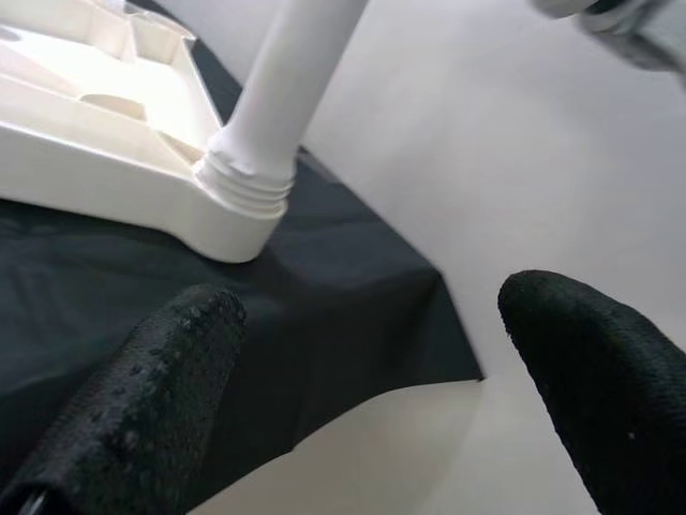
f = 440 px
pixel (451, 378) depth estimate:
43.3 cm
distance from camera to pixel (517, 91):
39.1 cm
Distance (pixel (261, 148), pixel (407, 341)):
25.5 cm
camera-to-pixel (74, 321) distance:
19.4 cm
